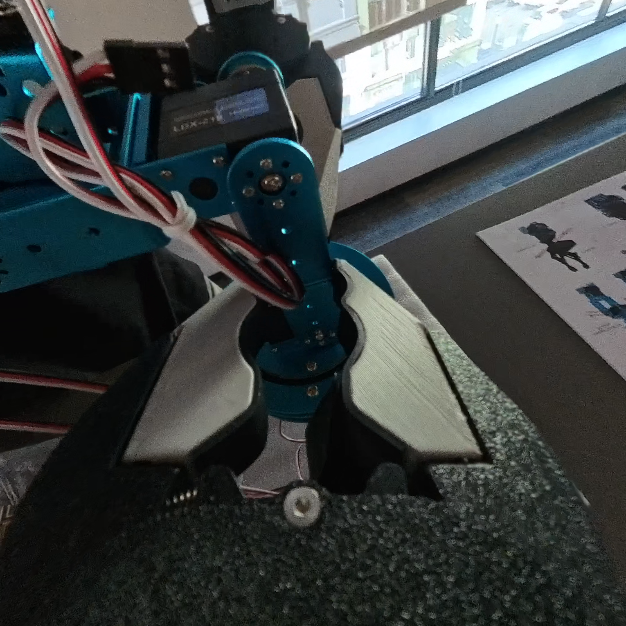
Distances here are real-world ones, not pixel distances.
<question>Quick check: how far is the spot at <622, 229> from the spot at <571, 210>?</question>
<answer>about 50 millimetres</answer>
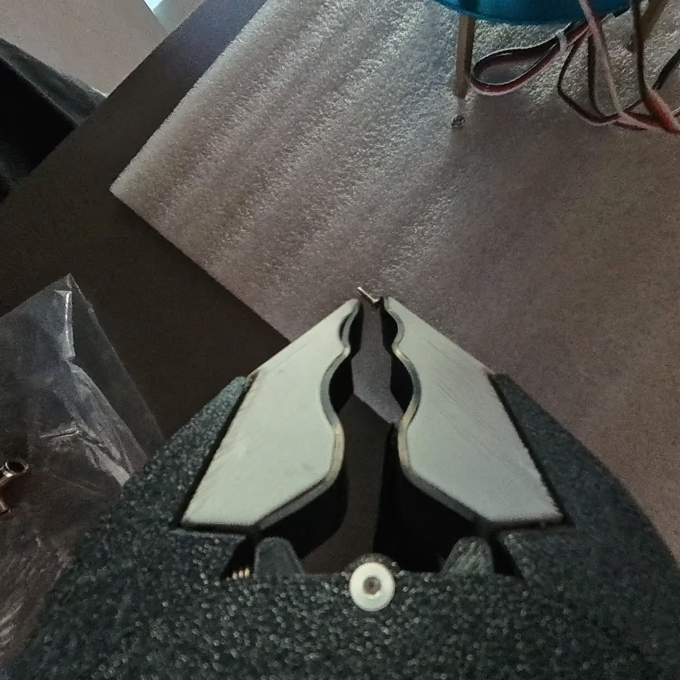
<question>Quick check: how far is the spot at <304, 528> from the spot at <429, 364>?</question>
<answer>about 49 millimetres</answer>
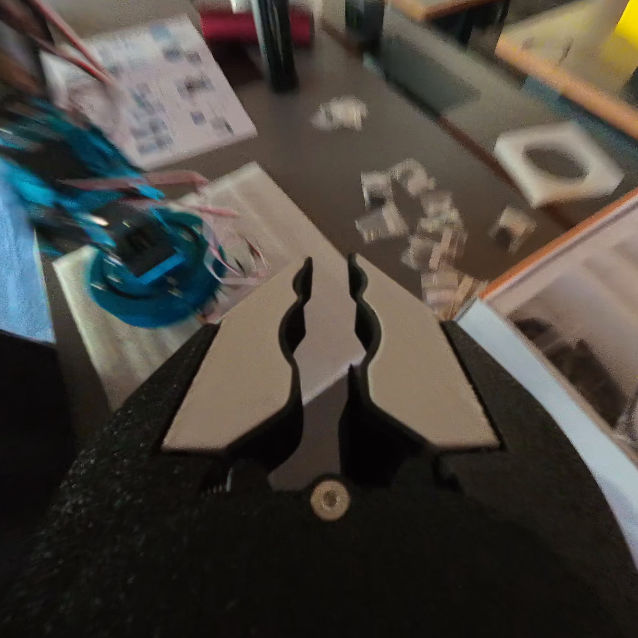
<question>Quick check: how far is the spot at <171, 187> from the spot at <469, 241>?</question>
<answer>about 403 millimetres</answer>
